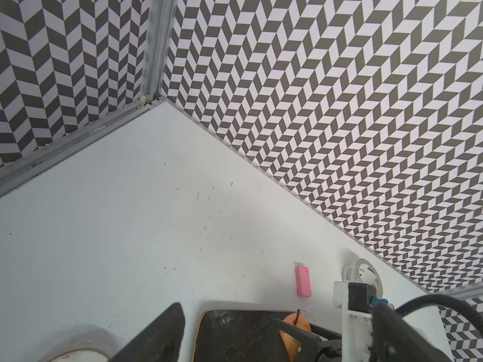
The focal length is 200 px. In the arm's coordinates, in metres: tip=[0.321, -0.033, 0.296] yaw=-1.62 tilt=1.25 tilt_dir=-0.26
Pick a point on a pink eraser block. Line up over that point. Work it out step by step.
Pink eraser block: pixel (303, 278)
Where the gripper would land: below the image
Offset right in the image ≈ 0.259 m
Offset up in the image ≈ 0.151 m
Image right, in the arm's axes = (cos(yaw), sin(yaw)) = (cos(-1.62), sin(-1.62)) = (-0.049, -0.999)
Image up, in the arm's axes = (-sin(yaw), cos(yaw)) = (0.999, -0.049)
Move = offset right × image right + offset up × image up = 0.259 × (-0.049, -0.999) + 0.151 × (0.999, -0.049) = (0.138, -0.266) m
New position = tip + move = (0.321, -0.033) + (0.138, -0.266) = (0.459, -0.299) m
Distance to move = √(0.138² + (-0.266)²) = 0.300 m
Lined up before the move (within 0.02 m)? 0.300 ≥ 0.02, so no
